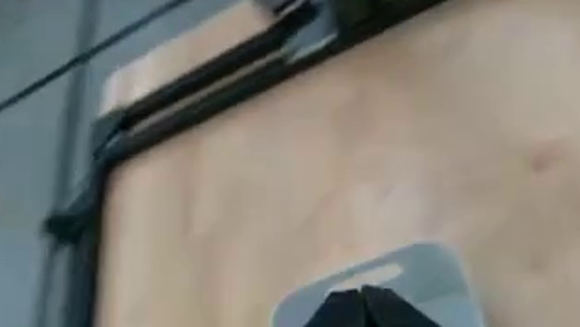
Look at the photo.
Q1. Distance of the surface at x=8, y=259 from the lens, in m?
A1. 2.297 m

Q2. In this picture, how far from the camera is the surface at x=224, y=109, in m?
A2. 0.695 m

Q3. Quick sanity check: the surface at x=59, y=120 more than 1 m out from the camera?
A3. Yes

